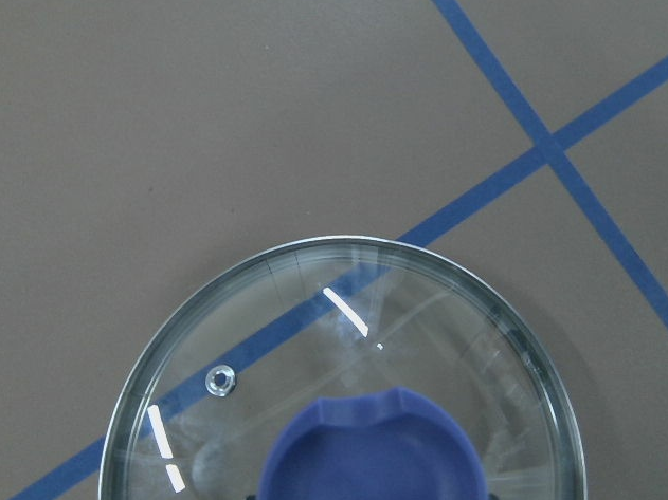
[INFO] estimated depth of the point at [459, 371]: 0.216 m
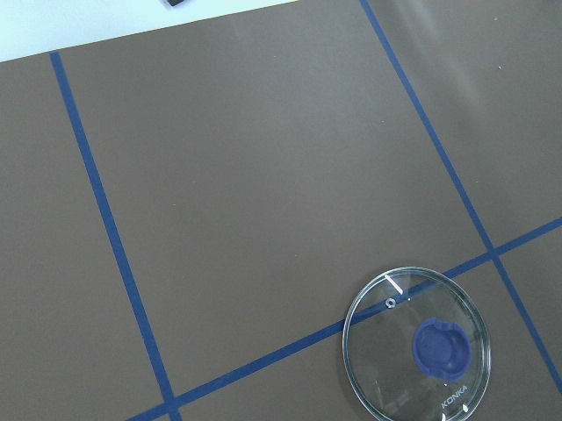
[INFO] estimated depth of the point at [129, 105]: 0.459 m
